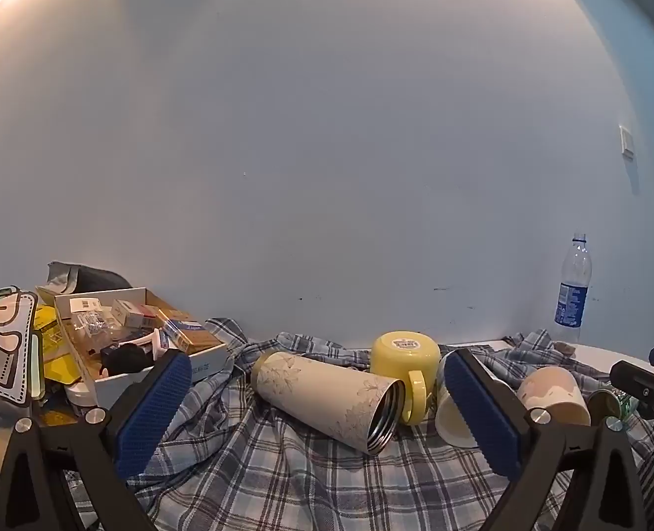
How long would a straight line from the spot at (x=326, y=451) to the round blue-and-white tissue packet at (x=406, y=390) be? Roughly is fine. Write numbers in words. no round blue-and-white tissue packet visible
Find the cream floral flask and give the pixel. (x=325, y=399)
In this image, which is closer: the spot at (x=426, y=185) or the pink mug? the pink mug
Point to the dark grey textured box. dark grey textured box not found
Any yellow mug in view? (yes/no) yes
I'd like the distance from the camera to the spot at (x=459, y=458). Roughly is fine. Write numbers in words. twenty-five centimetres
